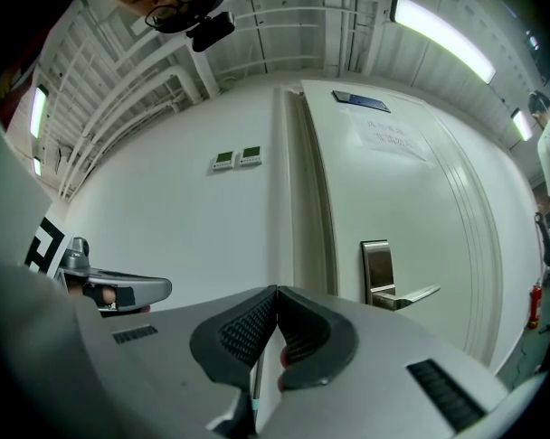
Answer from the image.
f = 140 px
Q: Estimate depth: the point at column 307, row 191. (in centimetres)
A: 40.5 centimetres
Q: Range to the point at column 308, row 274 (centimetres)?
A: 32.8 centimetres
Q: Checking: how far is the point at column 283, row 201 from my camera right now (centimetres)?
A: 41.0 centimetres
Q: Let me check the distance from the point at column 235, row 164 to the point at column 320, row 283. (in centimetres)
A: 49.5 centimetres
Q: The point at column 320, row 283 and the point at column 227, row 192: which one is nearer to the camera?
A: The point at column 320, row 283
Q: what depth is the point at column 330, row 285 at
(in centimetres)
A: 31.3 centimetres
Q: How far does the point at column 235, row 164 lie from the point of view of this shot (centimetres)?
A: 49.9 centimetres
